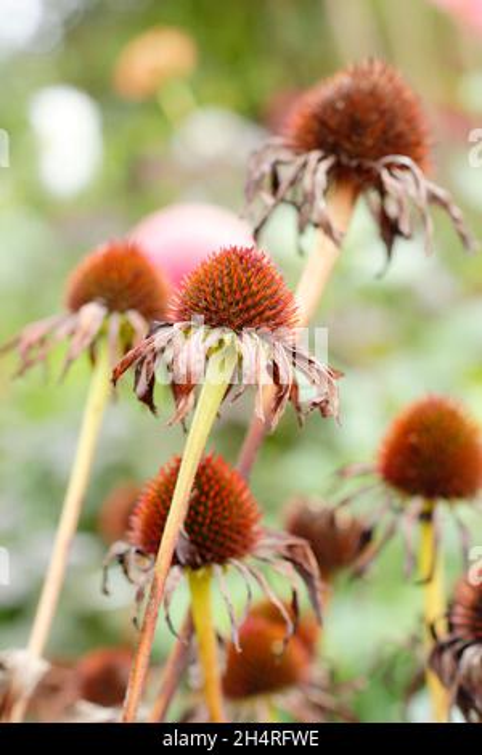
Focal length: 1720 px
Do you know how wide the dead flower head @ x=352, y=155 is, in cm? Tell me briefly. Around 4.5 centimeters, I'd say.
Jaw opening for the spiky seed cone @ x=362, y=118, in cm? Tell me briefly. roughly 3.3 centimeters
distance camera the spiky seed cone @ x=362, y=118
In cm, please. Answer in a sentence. It's 42.3 centimeters away.
